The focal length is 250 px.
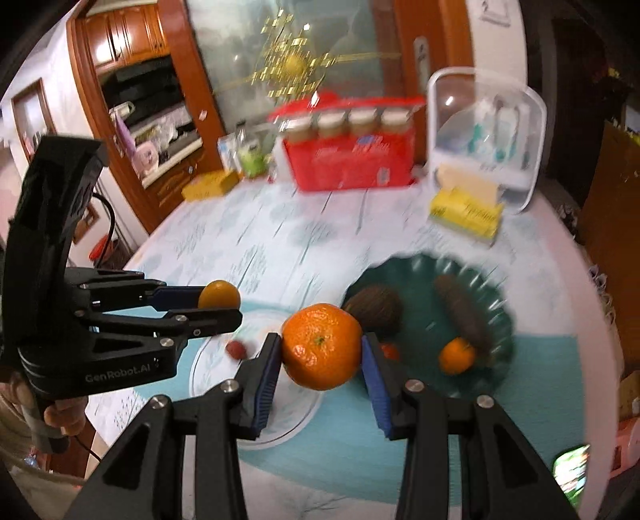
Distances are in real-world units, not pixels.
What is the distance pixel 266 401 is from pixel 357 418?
0.202 m

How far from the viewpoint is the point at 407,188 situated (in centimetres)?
52.5

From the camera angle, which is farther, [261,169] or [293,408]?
[261,169]

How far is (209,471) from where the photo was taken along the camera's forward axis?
0.041m

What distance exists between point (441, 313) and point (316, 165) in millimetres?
393

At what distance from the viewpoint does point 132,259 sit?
0.563 meters

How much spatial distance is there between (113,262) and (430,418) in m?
1.621

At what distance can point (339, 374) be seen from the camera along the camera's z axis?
109mm

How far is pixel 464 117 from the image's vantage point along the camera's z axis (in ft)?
1.303

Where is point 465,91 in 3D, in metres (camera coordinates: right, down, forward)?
(0.306, -0.389, 0.338)

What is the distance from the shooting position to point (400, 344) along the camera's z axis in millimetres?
283

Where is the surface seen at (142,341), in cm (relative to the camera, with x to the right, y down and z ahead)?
(-7.5, 2.8, 8.0)

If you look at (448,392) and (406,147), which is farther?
(406,147)

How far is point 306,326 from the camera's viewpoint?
117 mm

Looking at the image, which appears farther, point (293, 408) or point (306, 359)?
point (293, 408)

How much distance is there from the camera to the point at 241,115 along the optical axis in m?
0.646

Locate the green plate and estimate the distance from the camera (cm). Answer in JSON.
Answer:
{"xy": [500, 320], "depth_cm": 25.3}

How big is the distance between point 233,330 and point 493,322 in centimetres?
30.5

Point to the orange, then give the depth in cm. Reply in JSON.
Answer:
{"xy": [322, 346], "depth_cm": 11.0}
